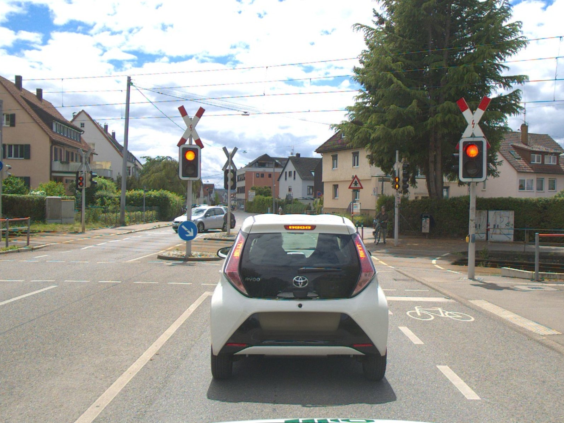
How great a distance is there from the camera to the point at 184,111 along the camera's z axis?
675 inches

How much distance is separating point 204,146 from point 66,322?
34.1 feet

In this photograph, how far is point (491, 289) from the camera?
37.3 feet

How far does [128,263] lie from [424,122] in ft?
58.0

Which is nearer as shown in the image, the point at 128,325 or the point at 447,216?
the point at 128,325

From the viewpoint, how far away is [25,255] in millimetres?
18364

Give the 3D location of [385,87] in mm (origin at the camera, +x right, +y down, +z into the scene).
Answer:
(4893, -5585, 26818)

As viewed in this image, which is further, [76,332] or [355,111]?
[355,111]

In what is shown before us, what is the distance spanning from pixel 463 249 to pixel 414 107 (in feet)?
19.9

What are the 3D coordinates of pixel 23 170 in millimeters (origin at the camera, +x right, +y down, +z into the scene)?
(-24129, -3647, 53920)

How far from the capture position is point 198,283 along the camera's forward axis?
11787 mm

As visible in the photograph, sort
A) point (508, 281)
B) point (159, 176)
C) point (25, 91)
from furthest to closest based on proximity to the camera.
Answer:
point (159, 176), point (25, 91), point (508, 281)

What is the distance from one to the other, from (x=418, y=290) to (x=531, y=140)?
5828 cm

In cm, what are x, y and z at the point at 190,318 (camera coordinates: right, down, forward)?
(-127, 143, 800)

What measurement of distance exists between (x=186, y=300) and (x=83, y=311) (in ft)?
5.65

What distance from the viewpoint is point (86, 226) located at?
33407mm

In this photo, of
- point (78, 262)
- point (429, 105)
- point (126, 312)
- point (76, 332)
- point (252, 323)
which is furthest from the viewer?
point (429, 105)

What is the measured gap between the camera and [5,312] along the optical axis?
843cm

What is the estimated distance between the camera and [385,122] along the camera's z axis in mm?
26235

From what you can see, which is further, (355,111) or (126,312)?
(355,111)

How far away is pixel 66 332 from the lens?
706cm

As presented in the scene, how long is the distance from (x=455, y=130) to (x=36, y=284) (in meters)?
20.9

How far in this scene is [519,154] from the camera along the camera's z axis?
59434mm
